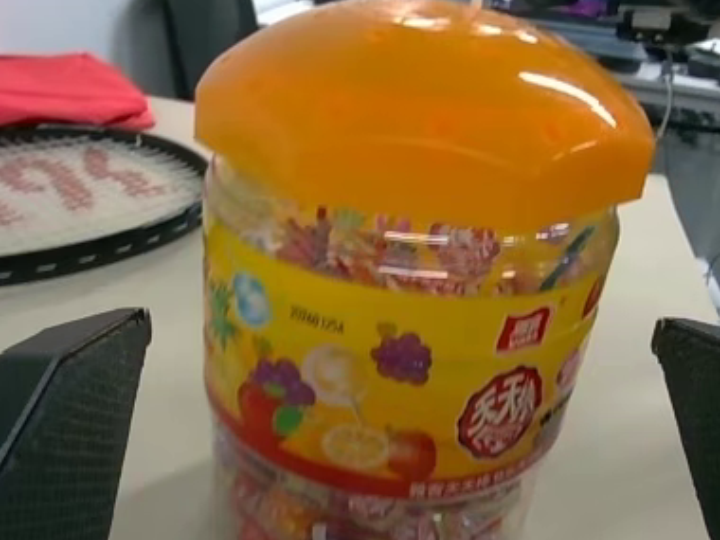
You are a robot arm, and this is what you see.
**Question:** Any jar in view?
**Answer:** Yes.

